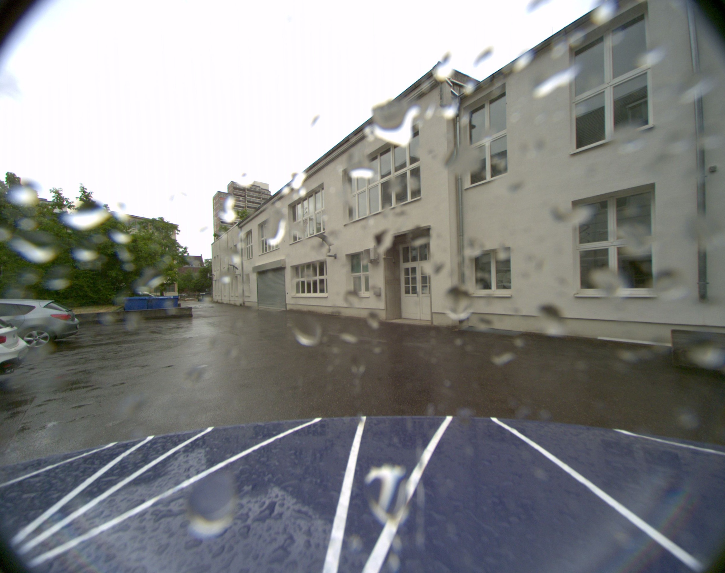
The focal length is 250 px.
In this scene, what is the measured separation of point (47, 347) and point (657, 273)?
15.8 metres

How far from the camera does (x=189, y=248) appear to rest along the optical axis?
47.9 metres

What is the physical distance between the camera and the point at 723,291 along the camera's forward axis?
4.70 metres

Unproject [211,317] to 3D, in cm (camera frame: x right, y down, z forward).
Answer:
(-951, 176, 1591)

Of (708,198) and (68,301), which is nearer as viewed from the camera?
(708,198)

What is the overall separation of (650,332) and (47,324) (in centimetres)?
1568

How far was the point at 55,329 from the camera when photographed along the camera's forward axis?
764cm

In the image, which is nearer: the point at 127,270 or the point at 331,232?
the point at 331,232

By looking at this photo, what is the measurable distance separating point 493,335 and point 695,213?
476 centimetres

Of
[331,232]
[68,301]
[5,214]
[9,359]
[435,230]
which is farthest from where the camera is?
[5,214]

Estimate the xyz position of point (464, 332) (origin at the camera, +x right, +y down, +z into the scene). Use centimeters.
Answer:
(331, 142, 838)

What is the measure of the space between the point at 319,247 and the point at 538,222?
10.6 meters

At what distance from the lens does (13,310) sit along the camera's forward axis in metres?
7.27

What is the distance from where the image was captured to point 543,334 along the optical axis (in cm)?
694

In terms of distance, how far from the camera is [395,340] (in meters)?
7.68

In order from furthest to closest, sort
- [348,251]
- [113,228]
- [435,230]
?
[113,228] > [348,251] > [435,230]

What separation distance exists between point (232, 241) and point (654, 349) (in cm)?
3297

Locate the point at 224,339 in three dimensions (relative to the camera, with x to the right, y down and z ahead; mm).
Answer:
(-4870, 1755, 8892)

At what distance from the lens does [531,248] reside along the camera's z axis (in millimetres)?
7064

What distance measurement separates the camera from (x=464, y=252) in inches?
336

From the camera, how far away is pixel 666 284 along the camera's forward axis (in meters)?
5.21

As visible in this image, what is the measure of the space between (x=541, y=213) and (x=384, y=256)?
221 inches

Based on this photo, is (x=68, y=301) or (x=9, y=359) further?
(x=68, y=301)
